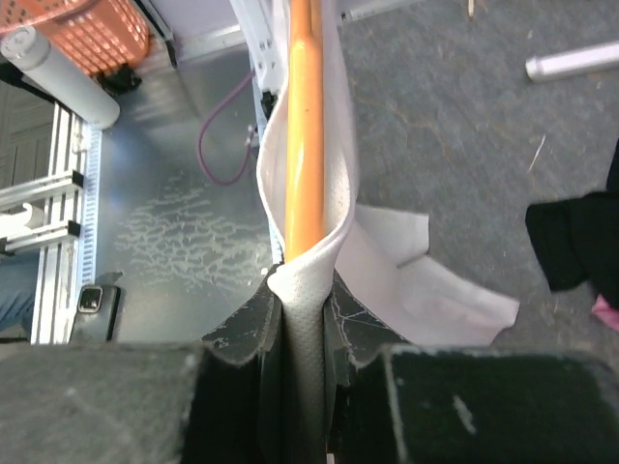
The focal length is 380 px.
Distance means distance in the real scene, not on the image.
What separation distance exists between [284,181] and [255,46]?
16.65 inches

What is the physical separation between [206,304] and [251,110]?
37.1 cm

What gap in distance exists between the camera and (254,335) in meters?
0.08

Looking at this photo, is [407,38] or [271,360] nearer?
[271,360]

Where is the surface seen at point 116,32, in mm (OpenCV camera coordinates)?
(-385, -401, 746)

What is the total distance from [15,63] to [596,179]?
92.9cm

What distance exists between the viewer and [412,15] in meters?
0.72

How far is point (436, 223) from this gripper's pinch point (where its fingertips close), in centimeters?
47.9

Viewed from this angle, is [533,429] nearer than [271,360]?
Yes

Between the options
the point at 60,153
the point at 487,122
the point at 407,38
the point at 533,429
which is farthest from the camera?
the point at 60,153

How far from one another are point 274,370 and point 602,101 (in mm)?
731

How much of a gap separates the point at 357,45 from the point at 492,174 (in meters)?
0.36

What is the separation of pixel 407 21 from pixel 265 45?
0.38 meters

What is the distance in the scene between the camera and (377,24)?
0.73m

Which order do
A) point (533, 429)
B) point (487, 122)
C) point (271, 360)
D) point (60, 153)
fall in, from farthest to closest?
point (60, 153)
point (487, 122)
point (271, 360)
point (533, 429)

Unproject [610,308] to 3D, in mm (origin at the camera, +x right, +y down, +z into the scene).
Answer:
(378, 95, 469)

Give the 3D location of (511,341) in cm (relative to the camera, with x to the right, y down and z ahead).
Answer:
(27.6, 14.9, 51.2)

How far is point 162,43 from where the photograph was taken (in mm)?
799

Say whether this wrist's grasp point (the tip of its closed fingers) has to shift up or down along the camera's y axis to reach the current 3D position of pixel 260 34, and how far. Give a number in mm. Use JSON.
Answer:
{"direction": "up", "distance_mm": 265}

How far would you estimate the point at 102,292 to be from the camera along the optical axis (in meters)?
0.65

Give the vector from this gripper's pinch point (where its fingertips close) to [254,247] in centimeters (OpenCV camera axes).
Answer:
(-8.9, 0.8, 48.4)

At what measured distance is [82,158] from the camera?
0.78 m

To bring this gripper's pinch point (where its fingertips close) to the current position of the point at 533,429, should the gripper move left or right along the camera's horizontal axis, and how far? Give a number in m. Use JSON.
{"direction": "right", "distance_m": 0.020}

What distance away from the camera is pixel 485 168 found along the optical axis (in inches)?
23.40

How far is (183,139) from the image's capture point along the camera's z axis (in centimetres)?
73.8

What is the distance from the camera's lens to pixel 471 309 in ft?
1.75

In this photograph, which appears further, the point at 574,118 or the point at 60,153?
the point at 60,153
